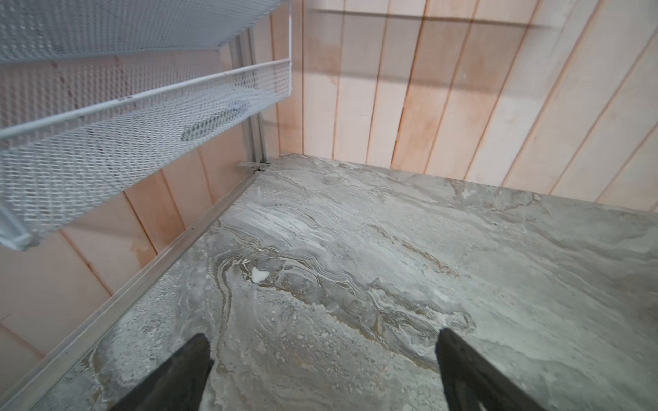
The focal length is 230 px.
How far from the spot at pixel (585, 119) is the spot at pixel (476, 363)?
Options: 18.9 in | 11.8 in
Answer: 18.9 in
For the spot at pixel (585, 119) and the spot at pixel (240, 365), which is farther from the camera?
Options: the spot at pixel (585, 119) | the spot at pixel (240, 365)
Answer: the spot at pixel (585, 119)
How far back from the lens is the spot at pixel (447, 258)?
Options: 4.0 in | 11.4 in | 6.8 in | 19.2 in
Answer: 11.4 in
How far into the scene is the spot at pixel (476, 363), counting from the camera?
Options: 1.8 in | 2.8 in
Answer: 2.8 in
